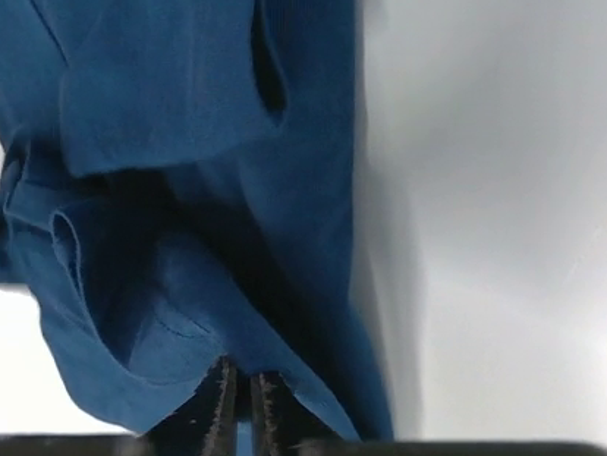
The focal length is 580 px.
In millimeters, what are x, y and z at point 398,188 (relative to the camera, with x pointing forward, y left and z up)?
(174, -28, 11)

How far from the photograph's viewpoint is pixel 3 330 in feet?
1.629

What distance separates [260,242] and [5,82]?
5.39 inches

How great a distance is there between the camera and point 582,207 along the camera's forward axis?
0.146 metres

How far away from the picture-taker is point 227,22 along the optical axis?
5.51 inches

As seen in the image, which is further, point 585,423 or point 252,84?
point 585,423

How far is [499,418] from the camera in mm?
203

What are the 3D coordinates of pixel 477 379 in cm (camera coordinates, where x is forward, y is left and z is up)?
(19.9, -5.9, -5.2)

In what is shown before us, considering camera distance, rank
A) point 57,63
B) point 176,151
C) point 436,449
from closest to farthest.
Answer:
point 436,449
point 176,151
point 57,63

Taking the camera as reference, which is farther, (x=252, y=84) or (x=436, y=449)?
(x=252, y=84)

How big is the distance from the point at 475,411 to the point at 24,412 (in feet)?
2.047

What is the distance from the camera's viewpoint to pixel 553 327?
0.170 meters

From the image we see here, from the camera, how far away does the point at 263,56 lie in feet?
0.473

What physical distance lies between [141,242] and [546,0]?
0.135 m

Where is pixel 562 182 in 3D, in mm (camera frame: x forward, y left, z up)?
(146, -62, 11)

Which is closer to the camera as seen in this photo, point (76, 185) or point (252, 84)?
point (252, 84)

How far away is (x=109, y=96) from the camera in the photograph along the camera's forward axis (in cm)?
17.9

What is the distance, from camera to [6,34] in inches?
8.61

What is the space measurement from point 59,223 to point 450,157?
127 mm

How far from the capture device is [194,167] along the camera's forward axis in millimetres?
186

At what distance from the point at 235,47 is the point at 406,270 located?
90 millimetres

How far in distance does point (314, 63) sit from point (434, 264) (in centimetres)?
7.3

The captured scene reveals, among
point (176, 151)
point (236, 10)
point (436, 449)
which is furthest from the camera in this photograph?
point (176, 151)
